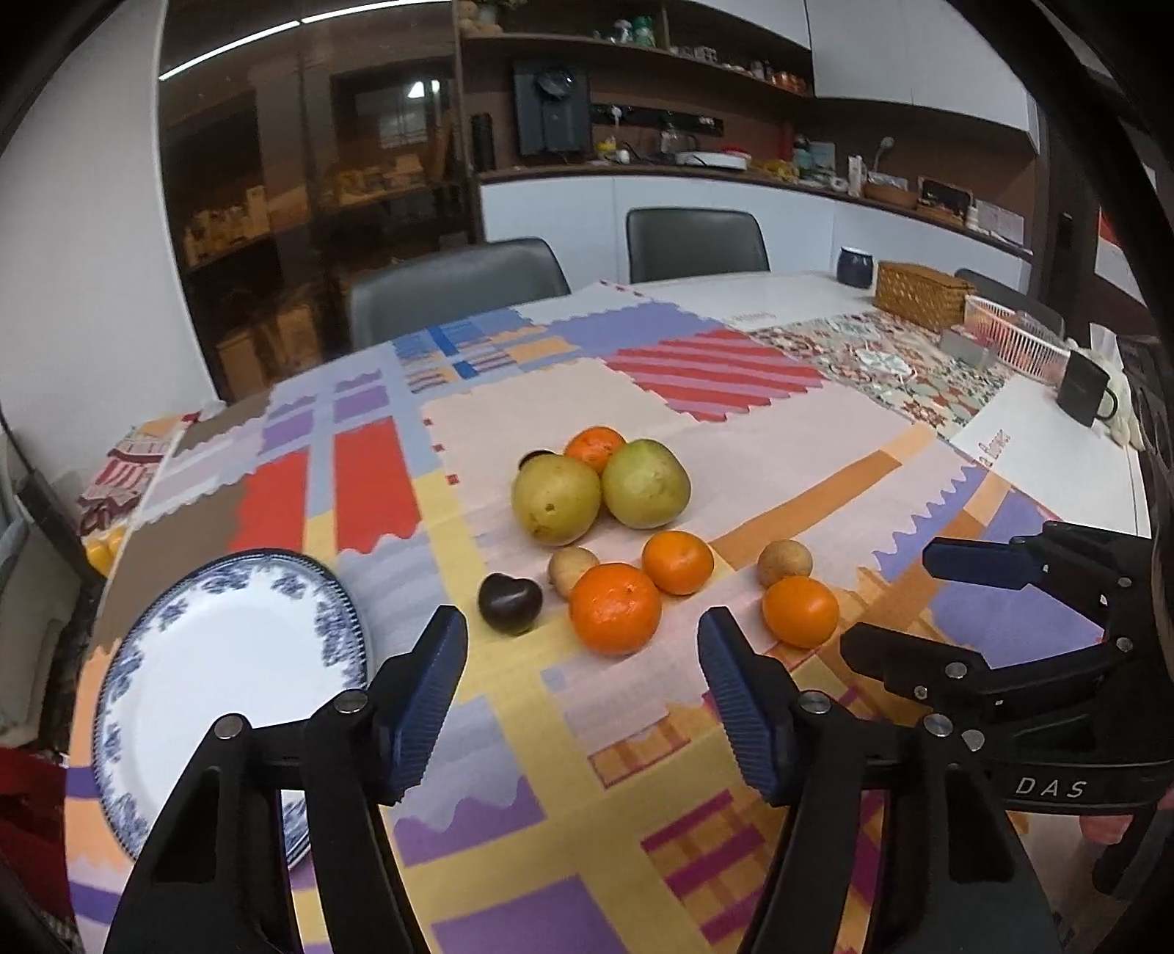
Would you mind estimating how wide the orange seen at (613,601) is (cm)? Round it. Return JSON.

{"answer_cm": 4}

Give me the depth of the orange seen at (613,601). (in cm) Round it. Return JSON.

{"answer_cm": 18}

